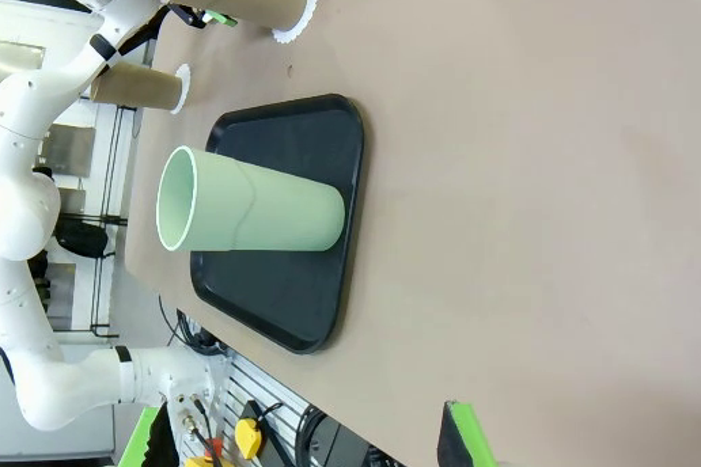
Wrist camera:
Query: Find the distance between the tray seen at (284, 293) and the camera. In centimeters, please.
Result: 54.5cm
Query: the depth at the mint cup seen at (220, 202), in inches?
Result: 14.8in
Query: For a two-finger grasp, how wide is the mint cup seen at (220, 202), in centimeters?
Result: 7.2cm
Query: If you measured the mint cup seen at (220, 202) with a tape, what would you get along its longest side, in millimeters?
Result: 170mm
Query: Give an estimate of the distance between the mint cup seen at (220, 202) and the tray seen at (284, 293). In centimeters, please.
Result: 19.0cm
